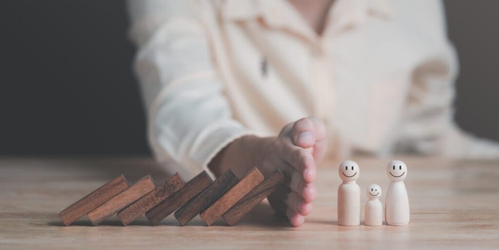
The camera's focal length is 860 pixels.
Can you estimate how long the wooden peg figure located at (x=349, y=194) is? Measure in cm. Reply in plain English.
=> Around 6 centimetres, longest side.
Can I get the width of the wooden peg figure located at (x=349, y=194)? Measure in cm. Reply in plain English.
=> I'd put it at 2 centimetres.
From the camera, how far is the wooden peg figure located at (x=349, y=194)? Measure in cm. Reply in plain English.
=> I'd estimate 83 centimetres.
